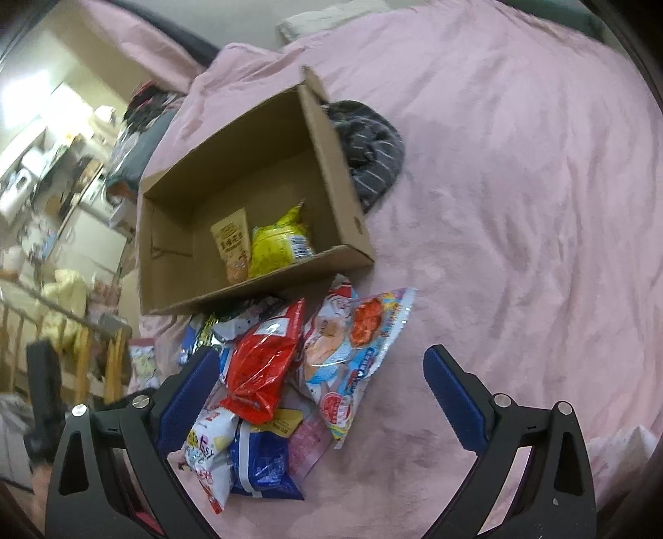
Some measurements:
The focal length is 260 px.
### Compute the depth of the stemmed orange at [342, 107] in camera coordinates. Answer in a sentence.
I can't spot any stemmed orange.

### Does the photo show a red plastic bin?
no

### 10 centimetres — is the red bag at [265, 361] closer than that to the camera?
no

### Give a pixel on the pink blanket, and its distance along the optical axis in cm.
[518, 207], 18.5 centimetres

### In terms of depth, which comes first from the camera: the dark grey striped garment or the point at [244, 392]? Answer in a sentence.
That's the point at [244, 392].

